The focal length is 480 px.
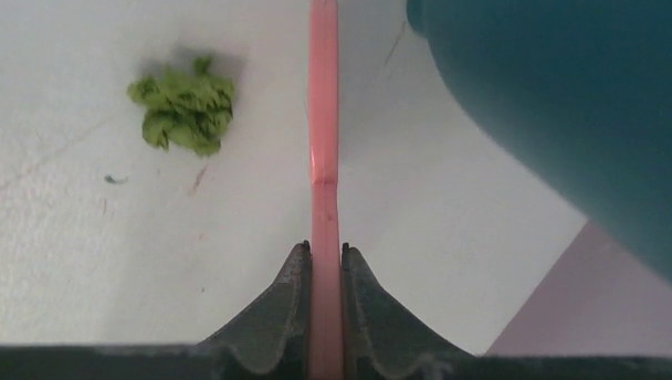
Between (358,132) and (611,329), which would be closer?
(358,132)

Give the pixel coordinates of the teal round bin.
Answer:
(633, 99)

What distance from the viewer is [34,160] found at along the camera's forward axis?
0.251m

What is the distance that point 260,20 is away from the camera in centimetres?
25.3

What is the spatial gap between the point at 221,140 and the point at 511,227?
0.796ft

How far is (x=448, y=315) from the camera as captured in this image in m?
0.417

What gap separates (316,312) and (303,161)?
0.686 ft

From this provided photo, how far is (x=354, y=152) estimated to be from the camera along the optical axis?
12.15 inches

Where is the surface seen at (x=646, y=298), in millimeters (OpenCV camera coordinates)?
(262, 92, 400)

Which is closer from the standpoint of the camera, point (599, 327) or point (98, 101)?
point (98, 101)

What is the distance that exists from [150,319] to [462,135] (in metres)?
0.249

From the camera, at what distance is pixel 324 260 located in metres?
0.122

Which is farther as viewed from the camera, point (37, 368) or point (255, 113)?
point (255, 113)

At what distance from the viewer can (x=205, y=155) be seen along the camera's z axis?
0.903ft

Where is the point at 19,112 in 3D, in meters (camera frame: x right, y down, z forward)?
(-0.160, -0.039, 0.238)

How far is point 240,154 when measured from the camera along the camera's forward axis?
286 mm

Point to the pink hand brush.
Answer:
(324,133)

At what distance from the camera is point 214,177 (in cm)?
28.8

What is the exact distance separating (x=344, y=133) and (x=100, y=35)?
144mm
